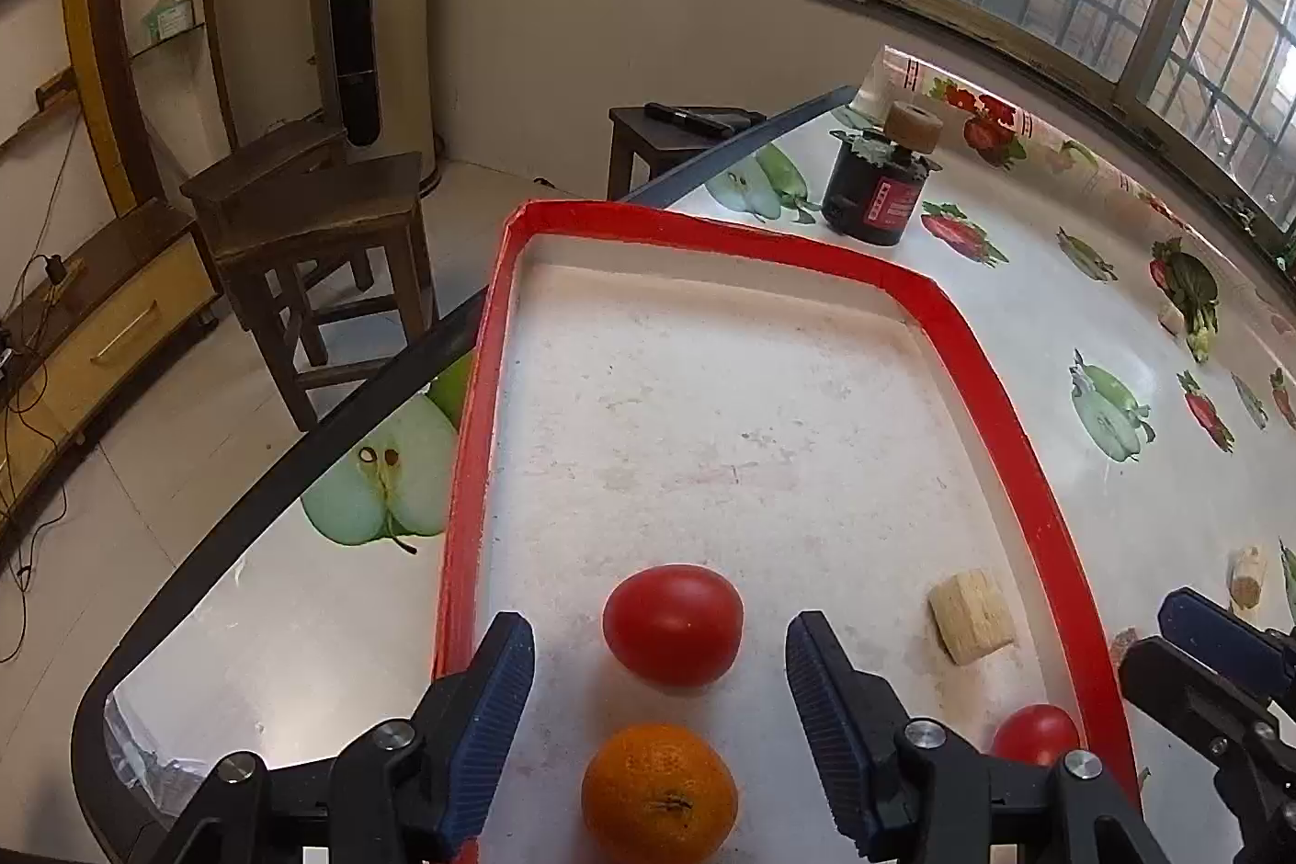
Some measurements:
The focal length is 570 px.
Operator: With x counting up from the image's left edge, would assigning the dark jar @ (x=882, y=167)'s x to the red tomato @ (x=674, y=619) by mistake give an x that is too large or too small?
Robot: Too large
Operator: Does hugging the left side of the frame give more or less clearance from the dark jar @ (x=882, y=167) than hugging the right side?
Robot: More
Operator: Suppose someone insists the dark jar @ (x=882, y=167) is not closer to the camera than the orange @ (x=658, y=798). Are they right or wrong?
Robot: Right
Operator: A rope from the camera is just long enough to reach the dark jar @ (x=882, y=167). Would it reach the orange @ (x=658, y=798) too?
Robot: Yes
